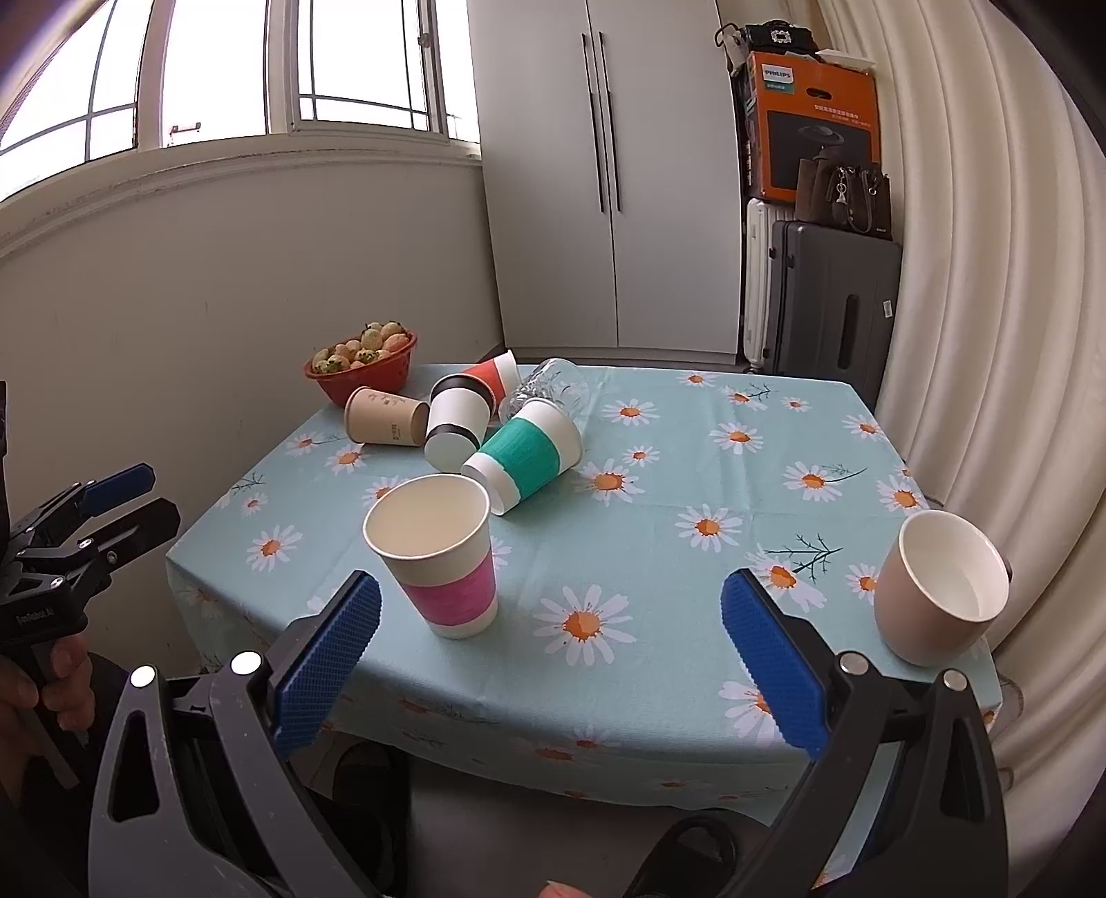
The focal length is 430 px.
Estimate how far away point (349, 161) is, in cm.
80.0
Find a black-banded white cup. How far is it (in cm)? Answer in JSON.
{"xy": [457, 422], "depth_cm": 40.1}
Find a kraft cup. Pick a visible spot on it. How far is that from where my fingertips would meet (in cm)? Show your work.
Where the fingertips would meet: at (551, 576), depth ≈ 12.9 cm
Kraft cup: at (388, 416), depth ≈ 44.6 cm
Forward = object depth - fingertip depth = 44.6 - 12.9 = 31.7 cm
Right of the fingertips ≈ -17.9 cm
Down from the fingertips ≈ -8.4 cm
Straight-line distance = √(forward² + right² + down²) = √(31.7² + (-17.9)² + (-8.4)²) = 37.4 cm
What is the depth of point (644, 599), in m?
0.27
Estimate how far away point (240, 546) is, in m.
0.35
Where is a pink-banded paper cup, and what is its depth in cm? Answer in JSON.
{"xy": [443, 557], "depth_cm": 21.0}
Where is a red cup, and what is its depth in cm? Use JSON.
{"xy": [495, 374], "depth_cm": 48.3}
